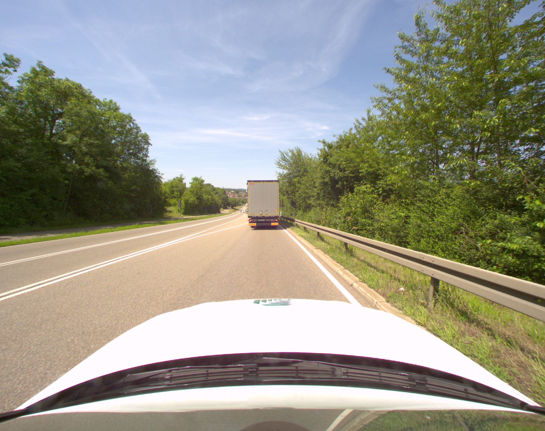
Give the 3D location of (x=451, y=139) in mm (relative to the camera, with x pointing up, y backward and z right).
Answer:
(2166, -6746, 5152)

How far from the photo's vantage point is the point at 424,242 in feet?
21.8

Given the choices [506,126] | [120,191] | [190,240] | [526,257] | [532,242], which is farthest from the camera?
[120,191]

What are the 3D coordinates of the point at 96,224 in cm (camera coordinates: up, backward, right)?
(-100, -2650, -2024)

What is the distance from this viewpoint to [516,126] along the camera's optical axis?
15.3 ft

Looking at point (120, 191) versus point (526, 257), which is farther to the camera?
point (120, 191)

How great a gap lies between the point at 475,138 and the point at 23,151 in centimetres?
2966

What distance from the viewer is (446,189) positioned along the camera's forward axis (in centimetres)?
661

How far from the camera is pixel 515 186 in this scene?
16.1 feet

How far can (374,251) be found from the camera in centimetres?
521

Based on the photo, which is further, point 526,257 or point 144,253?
point 144,253

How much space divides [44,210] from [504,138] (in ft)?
101

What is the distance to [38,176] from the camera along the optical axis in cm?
2066

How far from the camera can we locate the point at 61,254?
8543 millimetres

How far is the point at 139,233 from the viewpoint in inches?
636

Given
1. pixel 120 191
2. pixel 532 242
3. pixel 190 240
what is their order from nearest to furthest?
pixel 532 242 < pixel 190 240 < pixel 120 191

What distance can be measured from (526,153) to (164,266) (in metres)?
9.55

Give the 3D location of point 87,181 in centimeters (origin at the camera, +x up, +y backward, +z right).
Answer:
(375, -2586, -2084)

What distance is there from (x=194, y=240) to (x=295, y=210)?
983 inches

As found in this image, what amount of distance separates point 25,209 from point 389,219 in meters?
26.9

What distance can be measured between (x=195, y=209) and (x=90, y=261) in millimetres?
69335

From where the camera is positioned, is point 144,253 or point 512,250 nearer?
point 512,250

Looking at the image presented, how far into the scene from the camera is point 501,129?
15.6 ft
